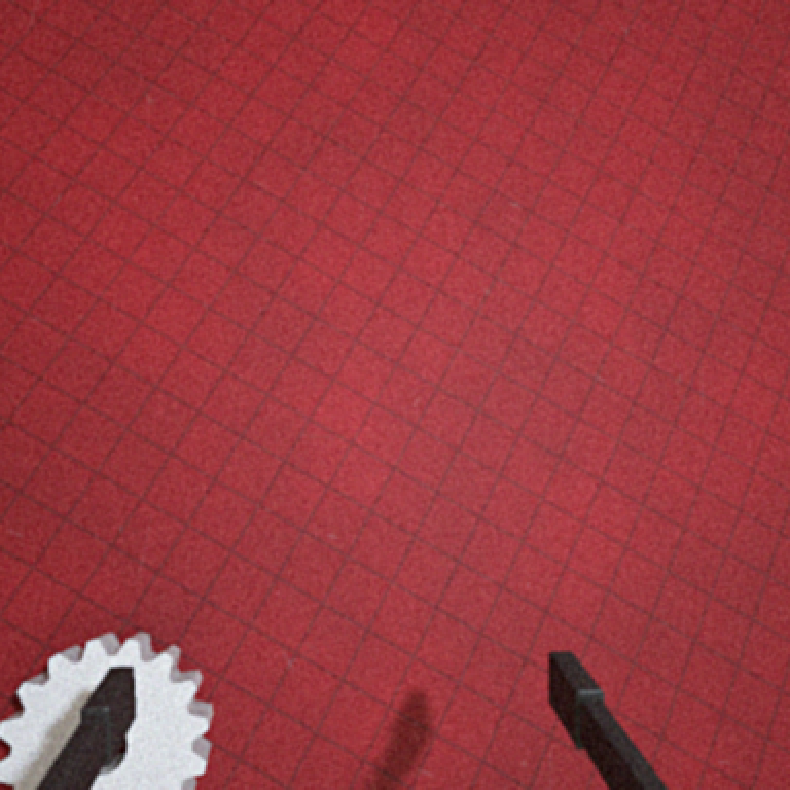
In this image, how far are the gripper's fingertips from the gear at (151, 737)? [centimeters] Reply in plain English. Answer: Right now, the gear at (151, 737) is 6.9 centimeters from the gripper tips.
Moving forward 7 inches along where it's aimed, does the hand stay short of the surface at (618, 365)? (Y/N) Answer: N.
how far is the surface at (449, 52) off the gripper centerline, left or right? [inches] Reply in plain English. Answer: The side offset from the fingertips to the surface at (449, 52) works out to 2.0 inches right.
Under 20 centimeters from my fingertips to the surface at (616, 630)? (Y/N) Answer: Y.
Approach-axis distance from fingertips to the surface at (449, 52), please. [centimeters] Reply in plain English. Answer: In the pointing direction, the distance still to close between the jaws and the surface at (449, 52) is 14.7 centimeters.
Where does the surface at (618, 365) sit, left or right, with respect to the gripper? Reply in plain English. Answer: Relative to the gripper, the surface at (618, 365) is on the right.
